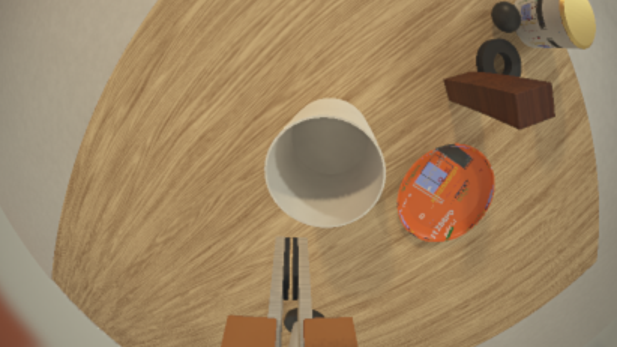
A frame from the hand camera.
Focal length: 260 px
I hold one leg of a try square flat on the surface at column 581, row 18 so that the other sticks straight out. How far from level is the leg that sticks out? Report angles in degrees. 90
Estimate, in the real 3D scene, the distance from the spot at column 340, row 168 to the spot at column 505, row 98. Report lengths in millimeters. 230
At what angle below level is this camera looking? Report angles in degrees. 66
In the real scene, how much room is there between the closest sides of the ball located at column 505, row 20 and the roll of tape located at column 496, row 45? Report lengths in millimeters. 10
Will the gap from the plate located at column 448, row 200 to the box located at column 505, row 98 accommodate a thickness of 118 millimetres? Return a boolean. false
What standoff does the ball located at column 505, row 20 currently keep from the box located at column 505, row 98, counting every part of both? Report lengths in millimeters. 72
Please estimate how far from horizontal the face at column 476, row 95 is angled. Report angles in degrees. 90
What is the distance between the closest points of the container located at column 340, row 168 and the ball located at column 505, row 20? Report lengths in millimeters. 225
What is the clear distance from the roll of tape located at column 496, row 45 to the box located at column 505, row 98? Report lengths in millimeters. 10
